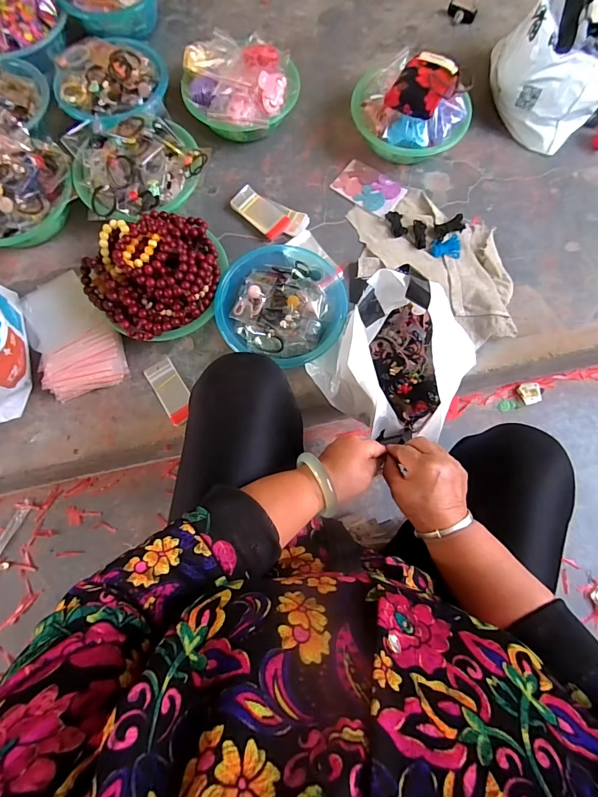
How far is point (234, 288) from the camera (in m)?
0.645
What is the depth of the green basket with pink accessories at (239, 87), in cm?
78.4
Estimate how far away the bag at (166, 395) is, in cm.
68.0
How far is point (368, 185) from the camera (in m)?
0.779
